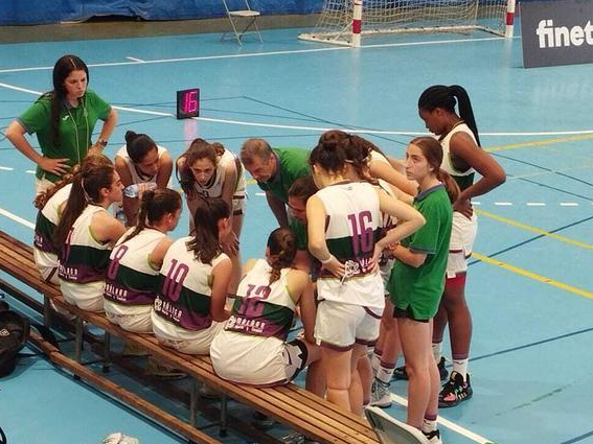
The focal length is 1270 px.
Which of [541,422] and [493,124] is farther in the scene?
[493,124]

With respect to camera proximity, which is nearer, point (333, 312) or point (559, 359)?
point (333, 312)

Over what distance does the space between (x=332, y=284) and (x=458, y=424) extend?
1.44m

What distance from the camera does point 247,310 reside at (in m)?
6.60

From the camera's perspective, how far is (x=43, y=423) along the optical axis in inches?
284

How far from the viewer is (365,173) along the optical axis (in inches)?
259

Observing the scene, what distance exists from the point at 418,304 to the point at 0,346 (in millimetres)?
2698

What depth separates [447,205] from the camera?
6.53m

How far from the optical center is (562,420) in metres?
7.34

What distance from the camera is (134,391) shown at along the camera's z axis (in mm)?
7668

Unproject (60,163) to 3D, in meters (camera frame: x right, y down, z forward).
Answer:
(-1.52, -0.38, 8.41)

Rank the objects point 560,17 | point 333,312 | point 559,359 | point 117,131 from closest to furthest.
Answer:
1. point 333,312
2. point 559,359
3. point 117,131
4. point 560,17

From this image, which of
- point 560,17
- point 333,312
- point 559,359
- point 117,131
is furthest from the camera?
point 560,17

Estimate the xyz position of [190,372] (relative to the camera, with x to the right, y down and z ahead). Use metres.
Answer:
(-0.56, 0.80, 6.80)

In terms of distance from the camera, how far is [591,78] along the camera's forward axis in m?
18.6

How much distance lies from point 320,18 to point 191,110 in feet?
30.3

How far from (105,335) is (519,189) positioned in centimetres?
554

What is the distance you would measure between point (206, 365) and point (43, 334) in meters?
1.90

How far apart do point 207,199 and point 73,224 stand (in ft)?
2.91

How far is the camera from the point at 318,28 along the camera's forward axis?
22.6m

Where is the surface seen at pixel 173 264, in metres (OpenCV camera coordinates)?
(-0.66, 0.23, 6.95)

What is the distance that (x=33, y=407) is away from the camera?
24.3 feet
